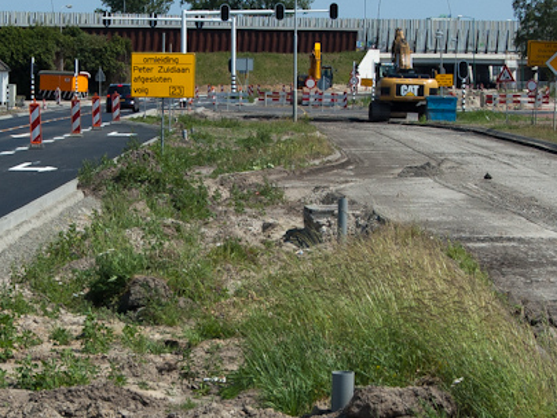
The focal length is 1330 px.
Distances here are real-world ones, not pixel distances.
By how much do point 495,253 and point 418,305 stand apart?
830 centimetres

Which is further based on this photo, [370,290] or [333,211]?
[333,211]

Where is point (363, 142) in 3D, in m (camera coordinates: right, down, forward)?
(2.92, -2.29, 46.55)

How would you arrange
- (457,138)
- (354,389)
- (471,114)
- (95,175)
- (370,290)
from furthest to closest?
(471,114), (457,138), (95,175), (370,290), (354,389)

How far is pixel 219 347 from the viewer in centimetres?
1083

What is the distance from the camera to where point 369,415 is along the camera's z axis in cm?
817

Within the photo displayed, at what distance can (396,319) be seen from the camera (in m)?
9.90

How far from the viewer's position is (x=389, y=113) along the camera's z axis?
65.4m

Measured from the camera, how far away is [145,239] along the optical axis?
56.1 ft

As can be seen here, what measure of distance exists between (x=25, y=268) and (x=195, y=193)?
8.64m

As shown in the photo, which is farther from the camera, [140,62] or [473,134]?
[473,134]

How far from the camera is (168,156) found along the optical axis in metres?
28.3

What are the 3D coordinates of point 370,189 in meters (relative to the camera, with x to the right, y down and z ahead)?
(1.96, -0.42, 28.85)

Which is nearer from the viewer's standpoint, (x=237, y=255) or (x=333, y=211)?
(x=237, y=255)

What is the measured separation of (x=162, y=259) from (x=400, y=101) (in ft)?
171

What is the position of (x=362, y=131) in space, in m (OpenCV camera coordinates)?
(3.39, -3.15, 54.89)

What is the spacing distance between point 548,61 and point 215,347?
45712 millimetres

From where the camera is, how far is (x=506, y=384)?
8310 mm

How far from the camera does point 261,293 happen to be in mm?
12786

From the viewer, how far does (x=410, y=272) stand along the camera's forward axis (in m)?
11.7

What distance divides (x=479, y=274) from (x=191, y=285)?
3.44 metres

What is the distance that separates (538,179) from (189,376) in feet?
74.0

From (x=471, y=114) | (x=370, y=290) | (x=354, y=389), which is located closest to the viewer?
(x=354, y=389)
